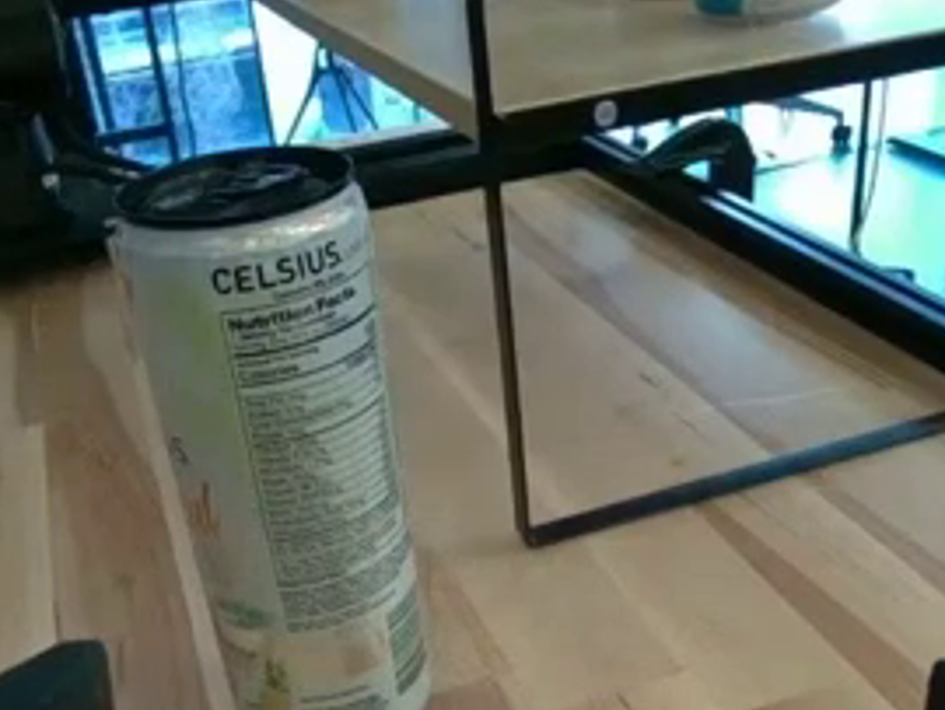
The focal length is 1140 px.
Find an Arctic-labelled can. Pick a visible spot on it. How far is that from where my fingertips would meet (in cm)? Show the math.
Where the fingertips would meet: pixel (547, 702), depth ≈ 10.9 cm
Arctic-labelled can: pixel (243, 239), depth ≈ 23.4 cm
Forward = object depth − fingertip depth = 23.4 − 10.9 = 12.5 cm
Right of the fingertips ≈ -5.0 cm
Down from the fingertips ≈ -7.4 cm
Straight-line distance = √(forward² + right² + down²) = √(12.5² + (-5.0)² + (-7.4)²) = 15.4 cm
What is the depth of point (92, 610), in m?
0.390
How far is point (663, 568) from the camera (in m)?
0.378
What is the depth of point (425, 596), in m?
0.378
